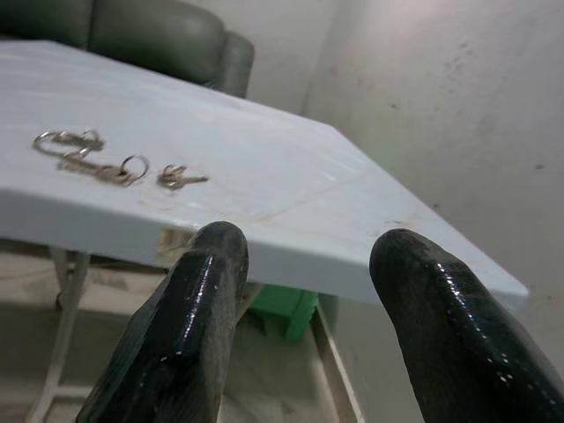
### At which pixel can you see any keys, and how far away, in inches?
(114, 174), 12.1 inches

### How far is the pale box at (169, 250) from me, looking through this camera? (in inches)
Not in the image.

